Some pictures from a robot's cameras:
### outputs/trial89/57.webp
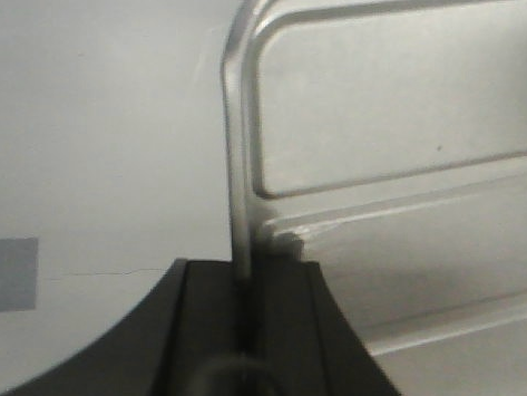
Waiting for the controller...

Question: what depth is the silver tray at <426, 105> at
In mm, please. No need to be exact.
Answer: Approximately 143 millimetres.

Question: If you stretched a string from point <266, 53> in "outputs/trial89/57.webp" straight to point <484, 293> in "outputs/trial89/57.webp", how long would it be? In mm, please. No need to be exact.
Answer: Approximately 109 millimetres.

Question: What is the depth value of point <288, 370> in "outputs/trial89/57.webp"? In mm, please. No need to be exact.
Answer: Approximately 81 millimetres.

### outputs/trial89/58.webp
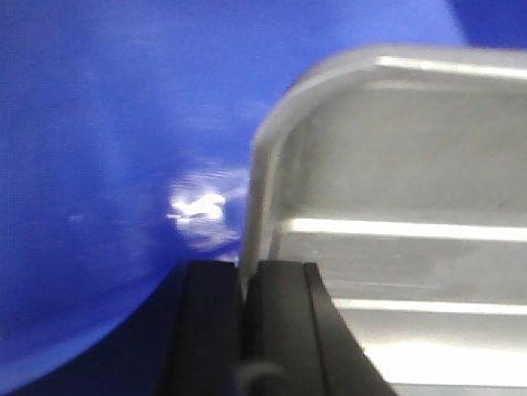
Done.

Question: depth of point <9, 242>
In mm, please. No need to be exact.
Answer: Approximately 302 millimetres.

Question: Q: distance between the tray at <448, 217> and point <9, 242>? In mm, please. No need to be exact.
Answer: Approximately 250 millimetres.

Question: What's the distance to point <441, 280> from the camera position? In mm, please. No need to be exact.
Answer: Approximately 153 millimetres.

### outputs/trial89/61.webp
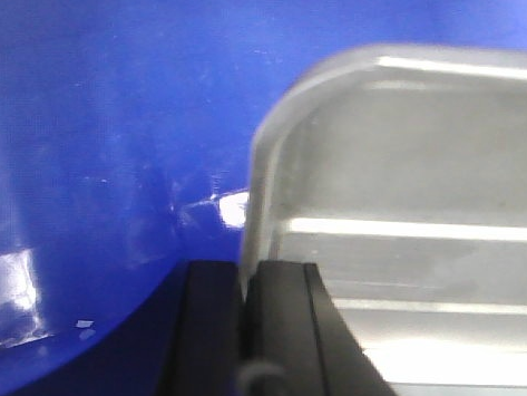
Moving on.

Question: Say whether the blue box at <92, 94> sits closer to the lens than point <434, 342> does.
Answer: No.

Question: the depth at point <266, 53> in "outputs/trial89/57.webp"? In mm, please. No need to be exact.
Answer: Approximately 122 millimetres.

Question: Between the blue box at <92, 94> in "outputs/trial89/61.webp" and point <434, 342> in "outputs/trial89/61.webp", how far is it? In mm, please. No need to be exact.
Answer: Approximately 234 millimetres.

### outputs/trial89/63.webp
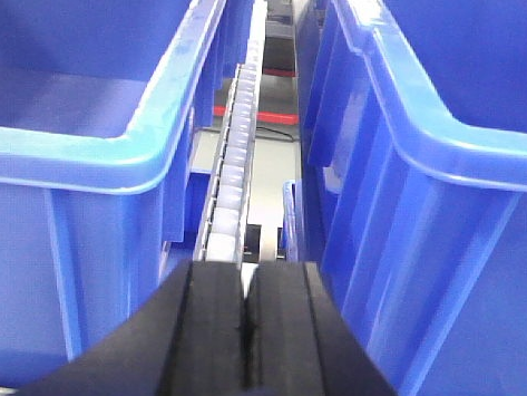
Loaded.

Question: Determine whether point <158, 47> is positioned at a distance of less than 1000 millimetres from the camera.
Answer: Yes.

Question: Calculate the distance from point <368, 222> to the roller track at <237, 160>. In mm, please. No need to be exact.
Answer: Approximately 260 millimetres.

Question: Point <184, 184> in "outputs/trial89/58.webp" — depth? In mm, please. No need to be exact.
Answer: Approximately 320 millimetres.

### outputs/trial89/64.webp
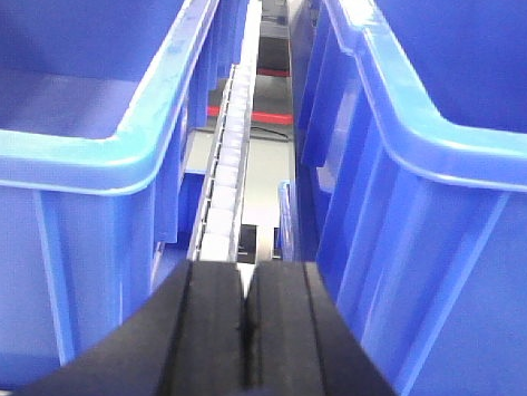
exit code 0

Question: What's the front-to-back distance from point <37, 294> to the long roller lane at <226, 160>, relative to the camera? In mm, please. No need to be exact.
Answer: Approximately 291 millimetres.

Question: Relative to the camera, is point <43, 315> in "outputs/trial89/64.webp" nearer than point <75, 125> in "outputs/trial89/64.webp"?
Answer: Yes.

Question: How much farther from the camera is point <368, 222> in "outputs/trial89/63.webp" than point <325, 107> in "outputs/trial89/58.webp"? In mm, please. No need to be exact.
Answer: 171 millimetres.

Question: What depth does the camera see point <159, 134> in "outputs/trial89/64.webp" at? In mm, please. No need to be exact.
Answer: Approximately 212 millimetres.

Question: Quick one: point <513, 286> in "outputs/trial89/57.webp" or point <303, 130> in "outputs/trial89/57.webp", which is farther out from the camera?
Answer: Point <513, 286> in "outputs/trial89/57.webp".

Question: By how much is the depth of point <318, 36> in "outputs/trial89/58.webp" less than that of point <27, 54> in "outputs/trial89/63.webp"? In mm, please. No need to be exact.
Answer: 244 millimetres.

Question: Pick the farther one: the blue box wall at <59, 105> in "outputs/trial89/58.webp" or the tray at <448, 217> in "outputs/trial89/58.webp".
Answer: The blue box wall.

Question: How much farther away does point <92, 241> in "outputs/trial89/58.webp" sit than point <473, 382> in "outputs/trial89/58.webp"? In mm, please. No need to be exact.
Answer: Approximately 140 millimetres.

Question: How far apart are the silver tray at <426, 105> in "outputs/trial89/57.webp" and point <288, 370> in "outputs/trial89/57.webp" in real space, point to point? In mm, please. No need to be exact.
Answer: Approximately 88 millimetres.

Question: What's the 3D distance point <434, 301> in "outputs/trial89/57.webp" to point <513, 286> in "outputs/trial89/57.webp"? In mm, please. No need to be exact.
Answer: Approximately 29 millimetres.

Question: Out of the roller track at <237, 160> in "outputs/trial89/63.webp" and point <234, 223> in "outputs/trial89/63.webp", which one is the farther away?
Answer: The roller track at <237, 160> in "outputs/trial89/63.webp".

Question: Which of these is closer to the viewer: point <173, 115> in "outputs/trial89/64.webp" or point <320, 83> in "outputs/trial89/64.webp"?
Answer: Point <173, 115> in "outputs/trial89/64.webp".

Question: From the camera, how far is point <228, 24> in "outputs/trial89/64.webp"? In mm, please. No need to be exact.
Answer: Approximately 573 millimetres.

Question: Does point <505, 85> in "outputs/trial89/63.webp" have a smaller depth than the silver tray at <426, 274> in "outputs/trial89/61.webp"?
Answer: No.

